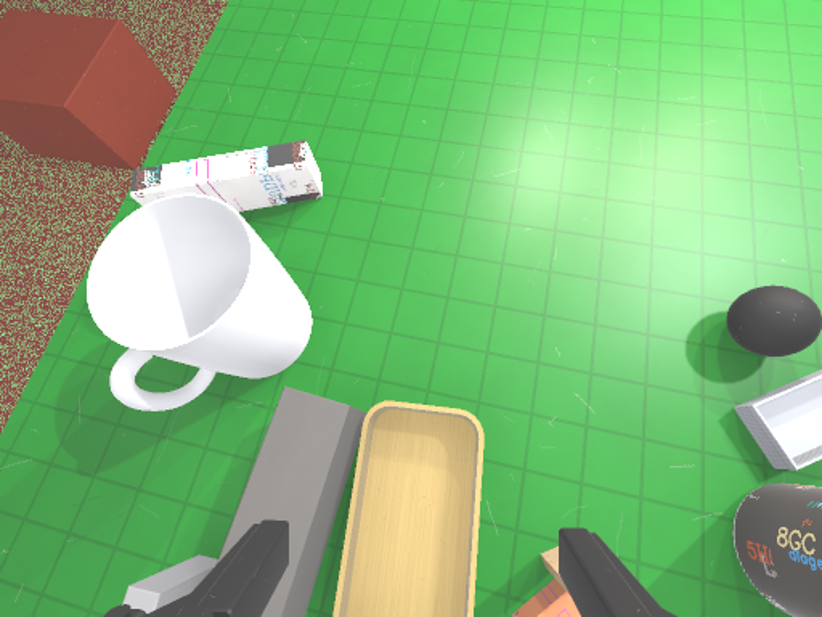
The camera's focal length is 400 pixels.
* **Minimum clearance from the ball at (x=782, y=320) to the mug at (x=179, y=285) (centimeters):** 26.8 cm
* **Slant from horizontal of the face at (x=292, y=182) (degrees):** 90 deg
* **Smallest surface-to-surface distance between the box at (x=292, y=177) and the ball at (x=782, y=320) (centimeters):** 29.3 cm
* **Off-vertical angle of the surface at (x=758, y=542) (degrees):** 0 deg
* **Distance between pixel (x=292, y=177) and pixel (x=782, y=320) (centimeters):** 32.0 cm
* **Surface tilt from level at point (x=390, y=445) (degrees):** 0 deg
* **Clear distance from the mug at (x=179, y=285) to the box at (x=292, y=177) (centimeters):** 6.2 cm
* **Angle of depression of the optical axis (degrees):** 70 deg
